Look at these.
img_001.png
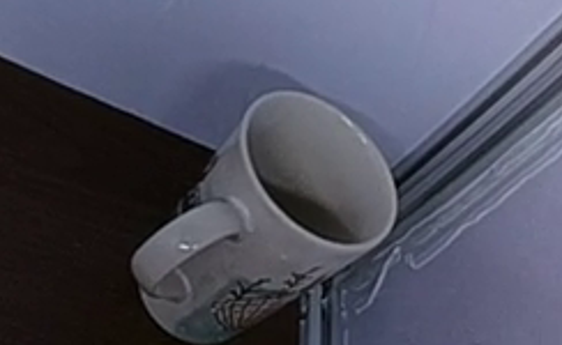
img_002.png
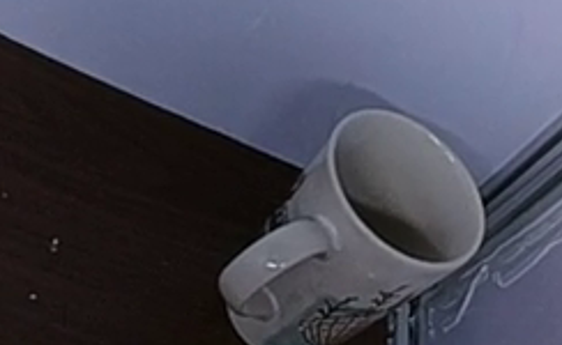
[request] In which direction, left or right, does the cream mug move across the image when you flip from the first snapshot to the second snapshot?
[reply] right
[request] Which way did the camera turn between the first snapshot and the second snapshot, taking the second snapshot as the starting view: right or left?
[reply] right
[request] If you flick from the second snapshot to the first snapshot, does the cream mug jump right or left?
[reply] left
